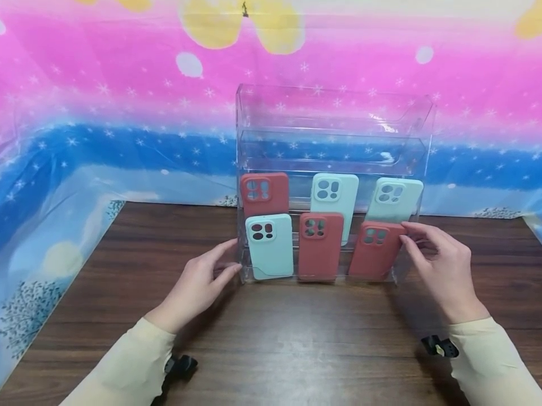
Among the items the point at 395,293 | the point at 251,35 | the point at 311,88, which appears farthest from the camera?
the point at 395,293

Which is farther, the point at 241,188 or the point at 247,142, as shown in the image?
the point at 247,142

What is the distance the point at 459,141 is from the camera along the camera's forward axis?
52.5 centimetres

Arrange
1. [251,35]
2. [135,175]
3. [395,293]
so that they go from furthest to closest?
[135,175]
[395,293]
[251,35]

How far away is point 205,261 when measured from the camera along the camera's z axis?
44.3cm

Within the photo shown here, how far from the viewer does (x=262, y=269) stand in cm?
52.7

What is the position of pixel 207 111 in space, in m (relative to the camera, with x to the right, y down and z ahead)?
(-0.109, -0.177, 0.510)

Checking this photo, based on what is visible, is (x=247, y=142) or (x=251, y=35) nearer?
(x=251, y=35)

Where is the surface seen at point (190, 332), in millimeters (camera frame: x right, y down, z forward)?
(-132, 239, 487)

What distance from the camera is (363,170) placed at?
0.590 meters

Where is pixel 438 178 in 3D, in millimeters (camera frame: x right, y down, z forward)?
(372, -61, 590)

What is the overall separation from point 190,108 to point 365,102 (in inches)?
11.94

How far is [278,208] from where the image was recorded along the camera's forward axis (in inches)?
18.61

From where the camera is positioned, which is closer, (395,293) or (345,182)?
(345,182)

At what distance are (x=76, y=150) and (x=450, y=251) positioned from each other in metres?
0.693

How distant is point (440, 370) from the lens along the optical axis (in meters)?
0.432

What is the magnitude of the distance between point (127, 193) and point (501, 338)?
29.48 inches

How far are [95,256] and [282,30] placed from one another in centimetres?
56.7

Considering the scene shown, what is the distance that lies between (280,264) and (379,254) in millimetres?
179

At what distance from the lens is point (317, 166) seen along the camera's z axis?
583mm

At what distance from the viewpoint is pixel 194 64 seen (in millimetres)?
451

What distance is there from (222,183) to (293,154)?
0.177 meters

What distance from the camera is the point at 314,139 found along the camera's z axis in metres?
0.538
